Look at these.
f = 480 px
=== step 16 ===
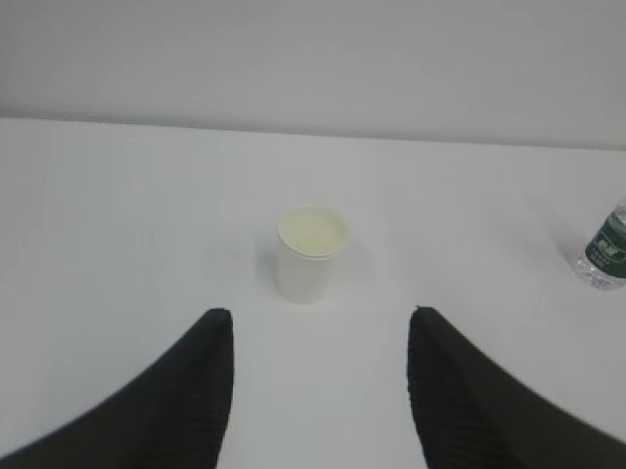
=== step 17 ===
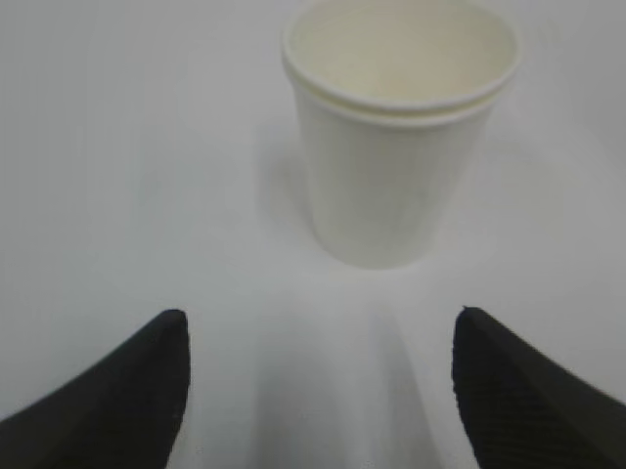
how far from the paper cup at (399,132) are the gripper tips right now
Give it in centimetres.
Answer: 5.9 cm.
